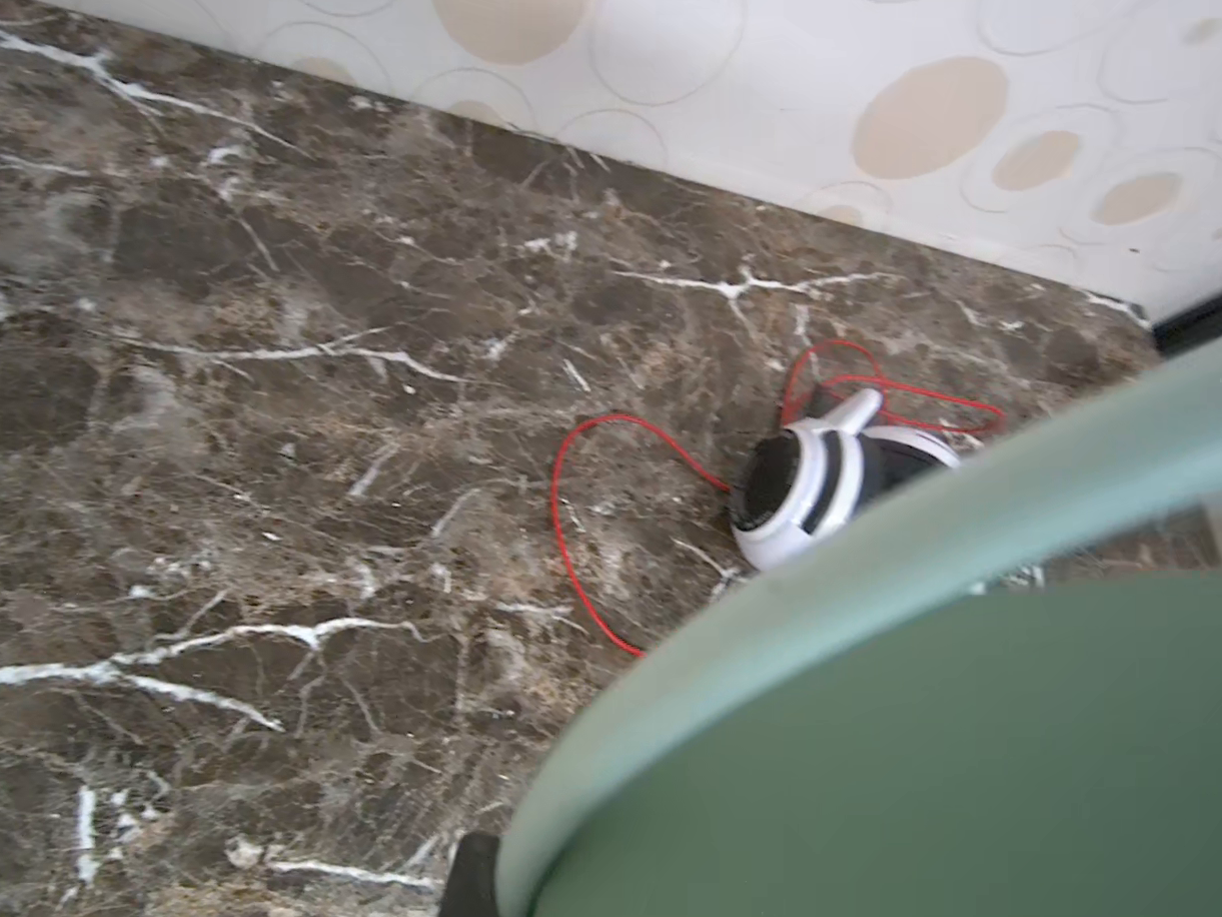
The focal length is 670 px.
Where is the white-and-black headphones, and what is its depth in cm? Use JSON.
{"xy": [814, 504], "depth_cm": 39.0}
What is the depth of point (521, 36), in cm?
46.4
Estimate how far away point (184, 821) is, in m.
0.33
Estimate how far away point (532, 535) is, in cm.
42.7
